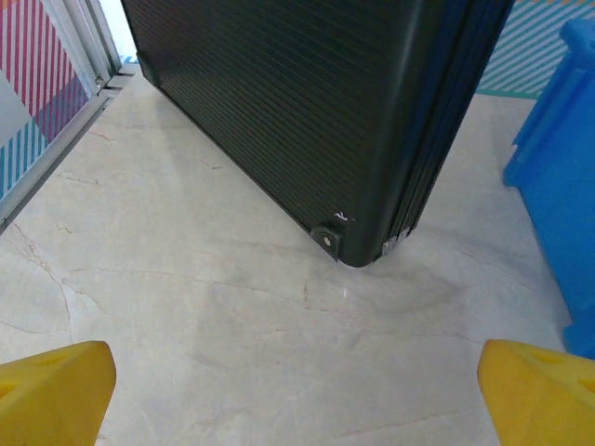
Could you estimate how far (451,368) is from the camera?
0.204 metres

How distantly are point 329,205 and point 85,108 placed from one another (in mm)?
327

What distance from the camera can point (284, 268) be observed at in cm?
24.5

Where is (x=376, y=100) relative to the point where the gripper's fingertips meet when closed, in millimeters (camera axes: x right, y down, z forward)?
(31, -82, 46)

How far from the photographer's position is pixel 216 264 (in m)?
0.247

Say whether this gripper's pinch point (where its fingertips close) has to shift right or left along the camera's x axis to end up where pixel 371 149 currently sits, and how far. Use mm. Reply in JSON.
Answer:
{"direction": "right", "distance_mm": 33}

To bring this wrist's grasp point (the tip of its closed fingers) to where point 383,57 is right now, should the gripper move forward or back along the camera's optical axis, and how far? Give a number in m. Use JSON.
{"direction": "forward", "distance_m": 0.033}

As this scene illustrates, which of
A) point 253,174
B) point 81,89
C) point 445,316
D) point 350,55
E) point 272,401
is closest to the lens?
point 350,55

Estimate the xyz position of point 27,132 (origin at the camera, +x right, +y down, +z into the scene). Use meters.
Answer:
(-0.266, -0.092, 0.362)

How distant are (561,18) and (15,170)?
1.770ft

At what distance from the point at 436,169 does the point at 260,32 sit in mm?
112

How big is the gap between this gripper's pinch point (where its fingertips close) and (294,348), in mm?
124

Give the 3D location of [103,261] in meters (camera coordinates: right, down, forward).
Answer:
(-0.129, 0.025, 0.248)

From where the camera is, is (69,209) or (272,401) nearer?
(272,401)

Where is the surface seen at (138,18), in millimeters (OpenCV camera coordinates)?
(-120, -162, 284)

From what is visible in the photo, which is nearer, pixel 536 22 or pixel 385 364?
pixel 385 364

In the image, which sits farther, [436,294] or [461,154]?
[461,154]

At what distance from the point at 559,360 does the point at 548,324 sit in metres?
0.179

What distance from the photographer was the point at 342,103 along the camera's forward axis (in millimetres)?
154

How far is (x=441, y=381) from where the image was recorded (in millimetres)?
200

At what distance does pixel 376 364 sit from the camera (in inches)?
8.09

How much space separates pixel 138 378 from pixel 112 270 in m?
0.078

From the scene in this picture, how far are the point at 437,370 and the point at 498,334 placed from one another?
48 mm

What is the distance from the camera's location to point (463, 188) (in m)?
0.294

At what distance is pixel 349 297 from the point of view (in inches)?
9.12

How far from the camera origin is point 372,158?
0.158 metres

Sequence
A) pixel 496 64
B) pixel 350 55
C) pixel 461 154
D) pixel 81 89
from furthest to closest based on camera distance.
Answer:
pixel 81 89 > pixel 496 64 > pixel 461 154 > pixel 350 55
